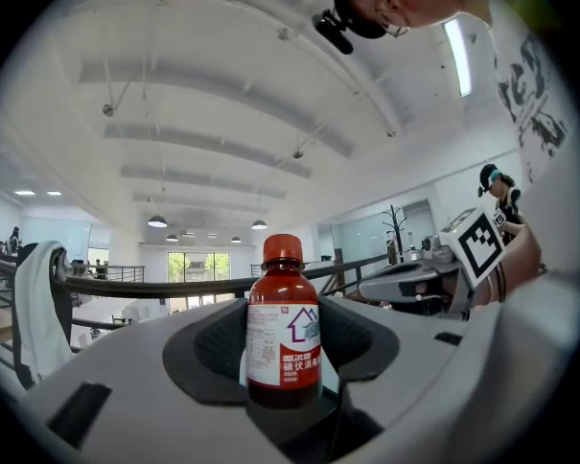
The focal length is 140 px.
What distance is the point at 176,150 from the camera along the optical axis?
2672mm

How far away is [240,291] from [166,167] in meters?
4.511

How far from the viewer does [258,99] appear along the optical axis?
1.927m

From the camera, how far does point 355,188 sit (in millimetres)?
3583

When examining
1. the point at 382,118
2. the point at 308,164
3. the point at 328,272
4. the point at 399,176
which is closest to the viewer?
the point at 328,272

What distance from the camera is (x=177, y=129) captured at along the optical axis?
218.9 centimetres

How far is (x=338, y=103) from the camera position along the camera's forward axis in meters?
2.098

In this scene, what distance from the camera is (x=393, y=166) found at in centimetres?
275.5

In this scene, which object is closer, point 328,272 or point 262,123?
point 328,272

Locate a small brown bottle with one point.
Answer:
(284, 325)

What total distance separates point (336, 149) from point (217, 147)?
9.359 ft

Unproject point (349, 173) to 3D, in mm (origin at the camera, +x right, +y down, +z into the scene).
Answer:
(1650, -1625, 3696)

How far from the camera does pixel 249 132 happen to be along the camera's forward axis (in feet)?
9.049

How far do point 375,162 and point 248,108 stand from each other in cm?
304.2

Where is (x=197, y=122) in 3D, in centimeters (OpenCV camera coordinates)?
(-184.2, -224.2, 218.3)

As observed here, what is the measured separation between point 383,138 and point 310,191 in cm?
273.9

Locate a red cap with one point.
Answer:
[283, 248]

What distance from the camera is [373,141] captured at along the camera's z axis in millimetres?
3057

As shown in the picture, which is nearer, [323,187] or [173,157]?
[173,157]
